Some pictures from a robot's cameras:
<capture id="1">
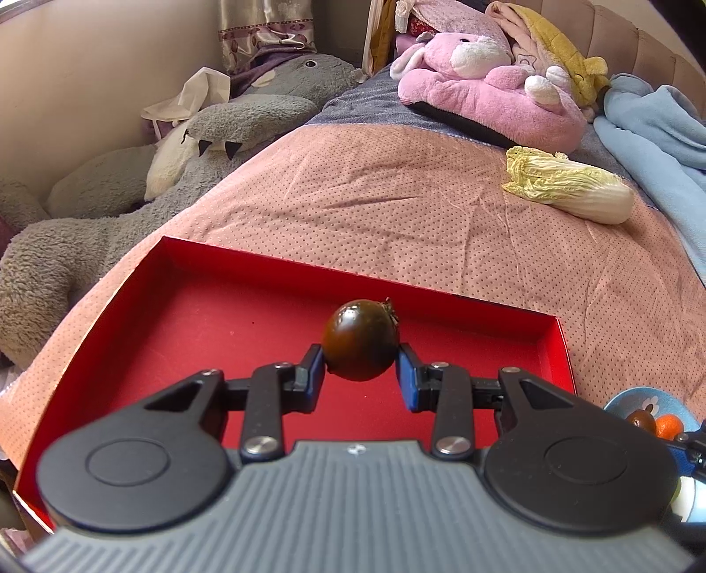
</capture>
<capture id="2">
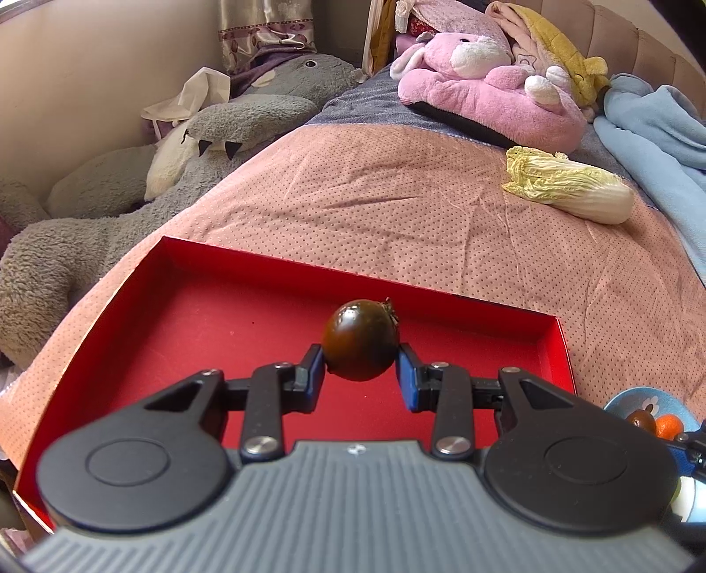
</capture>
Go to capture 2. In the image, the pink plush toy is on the right.
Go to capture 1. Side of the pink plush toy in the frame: right.
